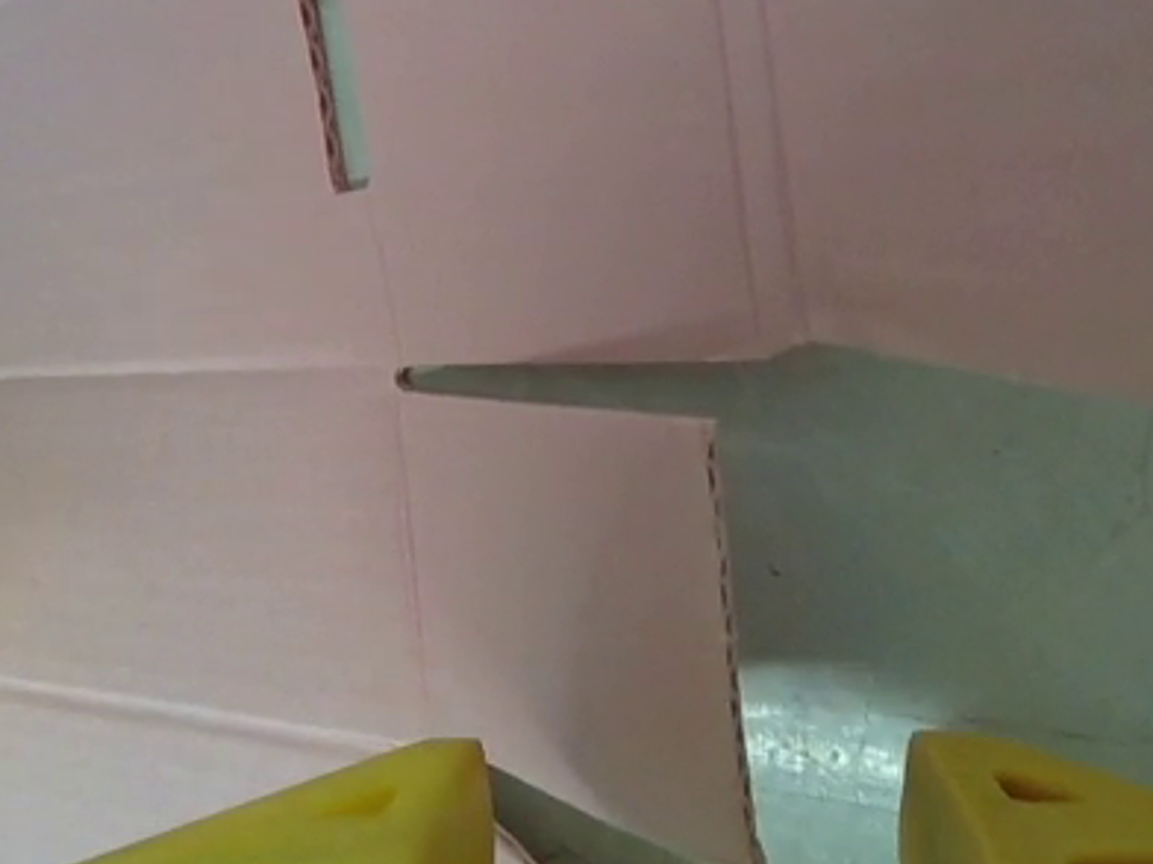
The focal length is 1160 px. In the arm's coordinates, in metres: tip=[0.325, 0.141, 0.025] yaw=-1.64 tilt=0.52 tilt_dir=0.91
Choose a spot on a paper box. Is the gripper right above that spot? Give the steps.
Paper box: at (254, 36)
Going straight down, the gripper lands at: (741, 744)
Offset right in the image ≈ -0.054 m
Offset up in the image ≈ 0.063 m
Image right, in the arm's axes = (cos(yaw), sin(yaw)) = (cos(-1.64), sin(-1.64)) = (-0.069, -0.998)
Image up, in the arm's axes = (-sin(yaw), cos(yaw)) = (0.998, -0.069)
Move = offset right × image right + offset up × image up = -0.054 × (-0.069, -0.998) + 0.063 × (0.998, -0.069) = (0.067, 0.050) m
New position = tip + move = (0.325, 0.141) + (0.067, 0.050) = (0.392, 0.191) m
Length of the move = √(0.067² + 0.050²) = 0.084 m
Lined up (within 0.02 m)? 0.084 ≥ 0.02, so no
